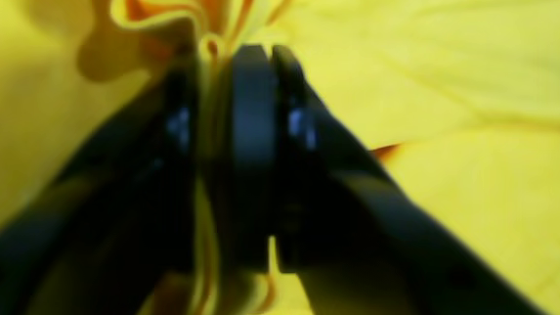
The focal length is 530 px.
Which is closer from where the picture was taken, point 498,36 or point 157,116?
point 157,116

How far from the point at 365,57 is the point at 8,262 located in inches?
5.62

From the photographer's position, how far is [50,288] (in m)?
0.062

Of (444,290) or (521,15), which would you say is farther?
(521,15)

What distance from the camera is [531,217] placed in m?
0.213

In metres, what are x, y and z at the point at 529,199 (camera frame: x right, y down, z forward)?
(0.093, 0.015, 0.214)

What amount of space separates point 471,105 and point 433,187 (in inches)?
1.30

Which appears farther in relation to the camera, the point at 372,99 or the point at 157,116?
the point at 372,99

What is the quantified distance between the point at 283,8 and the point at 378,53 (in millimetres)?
39

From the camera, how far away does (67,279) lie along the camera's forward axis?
6.4cm

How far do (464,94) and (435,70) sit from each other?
14 mm

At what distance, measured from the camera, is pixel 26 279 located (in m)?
0.061

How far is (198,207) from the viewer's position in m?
0.100

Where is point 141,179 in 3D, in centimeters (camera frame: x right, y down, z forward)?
(-2.1, 0.3, 8.0)

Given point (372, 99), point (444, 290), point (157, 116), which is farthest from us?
point (372, 99)

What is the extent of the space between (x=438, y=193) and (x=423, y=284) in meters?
0.138

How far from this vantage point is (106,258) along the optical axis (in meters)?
0.073

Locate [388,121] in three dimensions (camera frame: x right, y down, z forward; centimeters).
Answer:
(3.6, -1.3, 18.2)

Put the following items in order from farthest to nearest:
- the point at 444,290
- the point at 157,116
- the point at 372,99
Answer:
the point at 372,99 > the point at 157,116 > the point at 444,290

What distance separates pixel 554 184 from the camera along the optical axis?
22.1 cm

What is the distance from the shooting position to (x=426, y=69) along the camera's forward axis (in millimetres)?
194

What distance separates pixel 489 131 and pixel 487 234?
0.038m

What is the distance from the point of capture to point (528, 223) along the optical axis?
212mm
